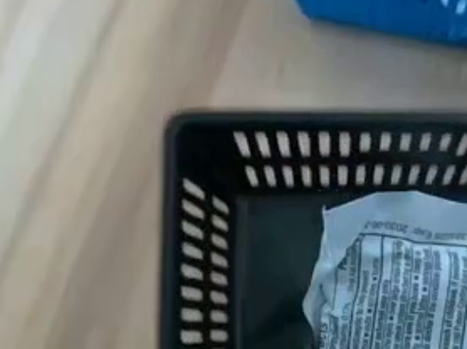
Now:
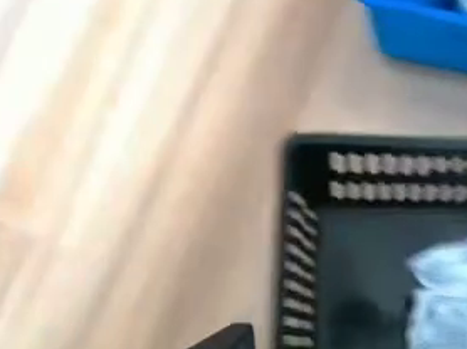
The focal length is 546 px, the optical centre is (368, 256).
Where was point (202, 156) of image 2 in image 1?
[96, 142]
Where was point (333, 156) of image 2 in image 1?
[239, 138]
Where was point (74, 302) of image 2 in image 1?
out of view
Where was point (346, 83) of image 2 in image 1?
[264, 50]
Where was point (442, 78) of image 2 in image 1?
[376, 41]
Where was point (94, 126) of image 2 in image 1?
out of view
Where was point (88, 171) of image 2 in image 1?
out of view
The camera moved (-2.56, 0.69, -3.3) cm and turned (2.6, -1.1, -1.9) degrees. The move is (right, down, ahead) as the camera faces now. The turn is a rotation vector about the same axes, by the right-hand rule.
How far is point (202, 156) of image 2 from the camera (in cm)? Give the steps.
Same point in image 1: (96, 142)
Lens distortion: small
Without the rotation = (96, 142) rotated by (-2.6, 1.1, 1.9) degrees = (115, 160)
Parallax in x = 115 - 202 = -87 px
Pixels from centre = 115 - 368 = -253 px
Depth = (focal length * move right - pixels from centre * move ahead) / parallax = (546 * (-2.56) - (-253) * (-3.3)) / (-87) = (-1397.76 - 834.9) / (-87) = -2232.66 / (-87) = 25.7 cm
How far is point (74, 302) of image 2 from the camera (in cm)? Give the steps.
Same point in image 1: out of view, so can't triangulate
Depth: about 23.9 cm
